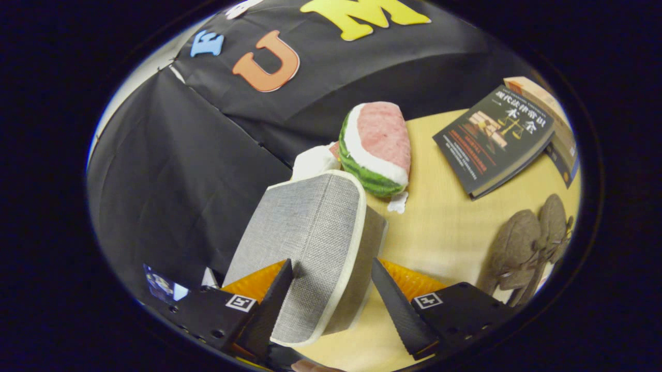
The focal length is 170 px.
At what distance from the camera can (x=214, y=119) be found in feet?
2.229

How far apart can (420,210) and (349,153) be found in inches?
7.37

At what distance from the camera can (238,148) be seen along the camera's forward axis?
0.821 m

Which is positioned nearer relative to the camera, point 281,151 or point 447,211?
point 447,211

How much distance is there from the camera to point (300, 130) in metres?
0.752

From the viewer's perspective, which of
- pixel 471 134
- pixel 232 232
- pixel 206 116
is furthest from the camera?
pixel 232 232

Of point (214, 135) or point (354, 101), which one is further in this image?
point (214, 135)

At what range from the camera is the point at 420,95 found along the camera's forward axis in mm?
424

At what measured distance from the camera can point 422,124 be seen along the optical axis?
1.367 ft

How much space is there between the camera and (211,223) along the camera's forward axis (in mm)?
758

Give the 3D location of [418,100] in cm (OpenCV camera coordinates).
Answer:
(28.6, -35.2, 44.6)

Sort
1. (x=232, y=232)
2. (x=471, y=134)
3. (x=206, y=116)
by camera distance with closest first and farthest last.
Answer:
1. (x=471, y=134)
2. (x=206, y=116)
3. (x=232, y=232)

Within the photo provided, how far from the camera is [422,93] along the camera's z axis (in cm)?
41.5

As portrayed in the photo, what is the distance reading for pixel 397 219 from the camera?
301 millimetres

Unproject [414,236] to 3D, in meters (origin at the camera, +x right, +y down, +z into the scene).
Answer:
(0.137, 0.097, 0.259)

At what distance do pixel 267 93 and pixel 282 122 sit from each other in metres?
0.193

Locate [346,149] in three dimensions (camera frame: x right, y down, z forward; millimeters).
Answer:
(21, -91, 328)

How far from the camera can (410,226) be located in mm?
276

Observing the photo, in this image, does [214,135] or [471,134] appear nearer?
[471,134]

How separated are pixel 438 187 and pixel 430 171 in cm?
5.1

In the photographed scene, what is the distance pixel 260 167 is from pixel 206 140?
403 millimetres

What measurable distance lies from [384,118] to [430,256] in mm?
334

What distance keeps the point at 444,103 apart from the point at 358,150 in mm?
440
